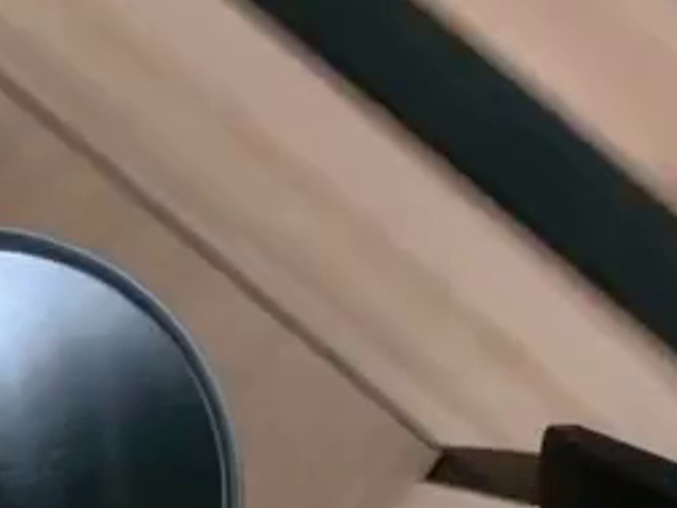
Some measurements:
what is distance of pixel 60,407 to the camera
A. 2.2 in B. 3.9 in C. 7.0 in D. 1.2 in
B.
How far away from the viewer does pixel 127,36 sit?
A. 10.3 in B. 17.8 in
A.
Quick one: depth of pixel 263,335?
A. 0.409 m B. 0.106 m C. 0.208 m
C.
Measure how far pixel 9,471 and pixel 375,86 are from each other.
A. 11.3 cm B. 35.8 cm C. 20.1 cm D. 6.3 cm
C.
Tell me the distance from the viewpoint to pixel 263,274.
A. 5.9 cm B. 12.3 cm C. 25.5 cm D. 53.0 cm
C.
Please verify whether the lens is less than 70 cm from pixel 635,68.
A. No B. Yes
B.
